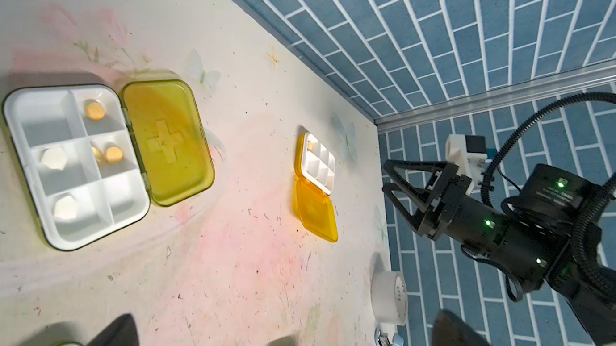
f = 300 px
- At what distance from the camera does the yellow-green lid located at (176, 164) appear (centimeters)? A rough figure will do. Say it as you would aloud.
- Twenty-seven centimetres
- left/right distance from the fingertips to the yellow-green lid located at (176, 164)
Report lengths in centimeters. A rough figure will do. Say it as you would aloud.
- Ten centimetres left
